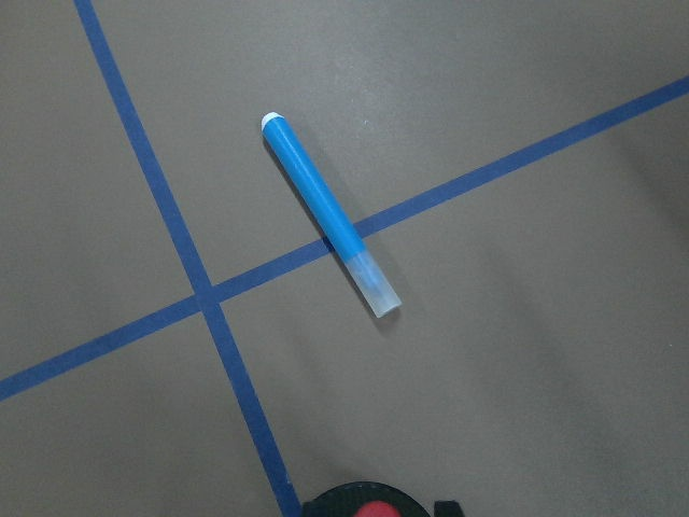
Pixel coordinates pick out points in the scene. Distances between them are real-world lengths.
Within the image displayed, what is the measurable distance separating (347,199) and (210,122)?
0.313 feet

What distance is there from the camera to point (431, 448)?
0.26m

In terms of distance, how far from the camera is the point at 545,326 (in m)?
0.27

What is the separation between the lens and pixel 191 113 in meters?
0.30

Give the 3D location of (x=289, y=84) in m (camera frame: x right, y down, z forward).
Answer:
(-0.034, -0.108, 0.306)

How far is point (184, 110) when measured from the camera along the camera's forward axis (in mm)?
301

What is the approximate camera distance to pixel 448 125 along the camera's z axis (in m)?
0.30

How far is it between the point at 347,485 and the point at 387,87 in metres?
0.23

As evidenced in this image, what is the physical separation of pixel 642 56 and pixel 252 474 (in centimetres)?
33.7

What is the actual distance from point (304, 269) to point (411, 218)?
0.224ft

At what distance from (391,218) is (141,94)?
0.557 feet

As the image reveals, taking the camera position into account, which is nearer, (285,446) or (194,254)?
(285,446)

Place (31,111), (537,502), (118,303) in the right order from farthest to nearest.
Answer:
(31,111) → (118,303) → (537,502)

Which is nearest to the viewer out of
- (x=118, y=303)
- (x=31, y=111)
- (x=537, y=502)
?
(x=537, y=502)

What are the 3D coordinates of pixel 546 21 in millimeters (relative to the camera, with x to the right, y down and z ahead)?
(129, -153, 318)

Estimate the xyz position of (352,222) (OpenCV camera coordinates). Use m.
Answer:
(0.005, -0.022, 0.284)

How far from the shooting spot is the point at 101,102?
30.2cm

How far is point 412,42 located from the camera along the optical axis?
314 mm

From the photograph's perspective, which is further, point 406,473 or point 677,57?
point 677,57

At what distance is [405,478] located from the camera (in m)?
0.25

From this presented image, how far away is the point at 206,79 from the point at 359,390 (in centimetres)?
20.7

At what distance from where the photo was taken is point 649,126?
0.986ft

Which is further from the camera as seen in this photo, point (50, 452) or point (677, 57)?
point (677, 57)
